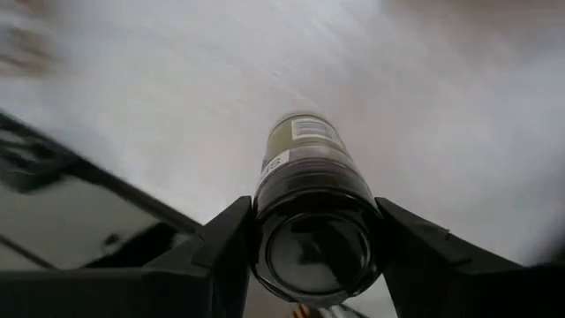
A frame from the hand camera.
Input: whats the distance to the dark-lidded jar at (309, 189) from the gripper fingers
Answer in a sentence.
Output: The separation between the fingertips and the dark-lidded jar at (309, 189) measures 28 millimetres.
